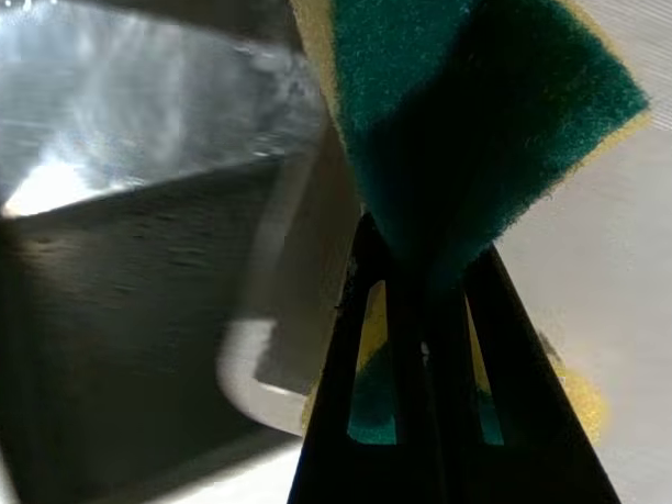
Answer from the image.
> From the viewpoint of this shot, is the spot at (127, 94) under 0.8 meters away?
yes
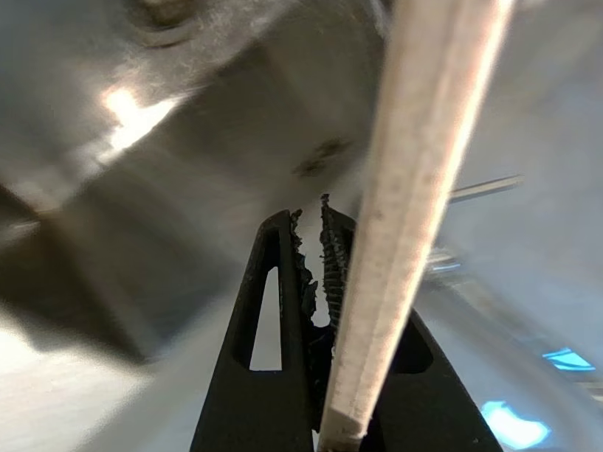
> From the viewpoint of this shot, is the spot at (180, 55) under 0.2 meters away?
no
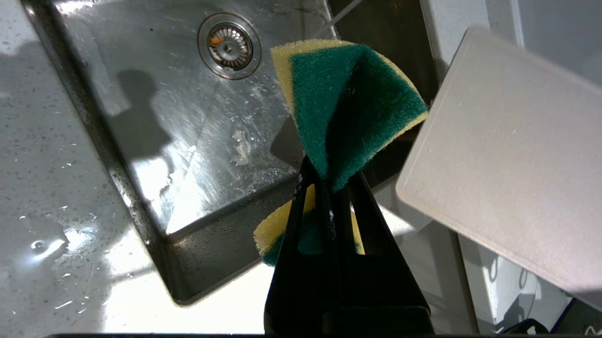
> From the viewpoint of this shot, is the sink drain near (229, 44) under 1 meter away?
yes
